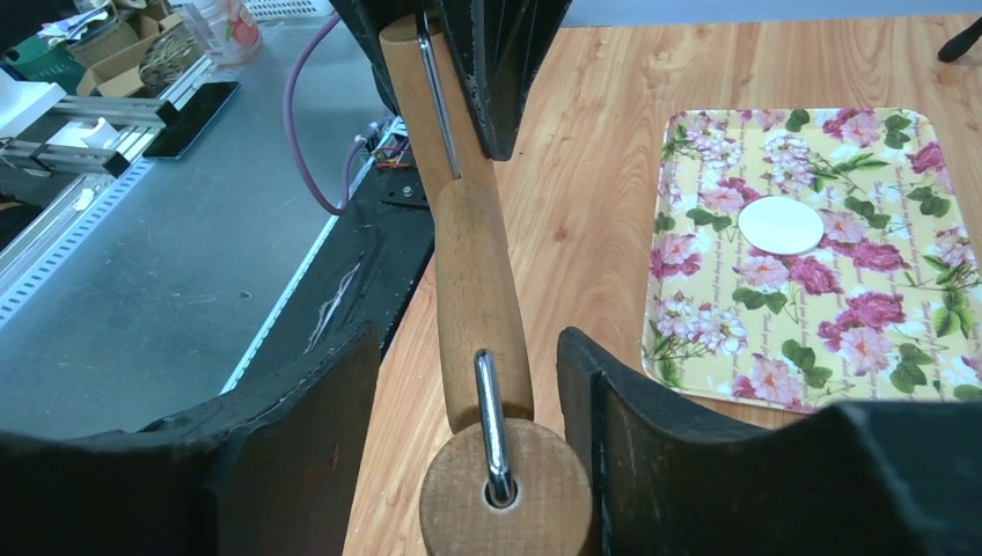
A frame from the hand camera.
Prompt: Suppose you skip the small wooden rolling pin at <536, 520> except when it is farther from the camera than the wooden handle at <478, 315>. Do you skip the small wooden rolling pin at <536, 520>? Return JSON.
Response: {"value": "yes"}

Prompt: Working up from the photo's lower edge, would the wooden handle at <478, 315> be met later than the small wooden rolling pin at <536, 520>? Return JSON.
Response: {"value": "yes"}

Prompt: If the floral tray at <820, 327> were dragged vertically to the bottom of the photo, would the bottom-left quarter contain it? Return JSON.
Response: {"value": "no"}

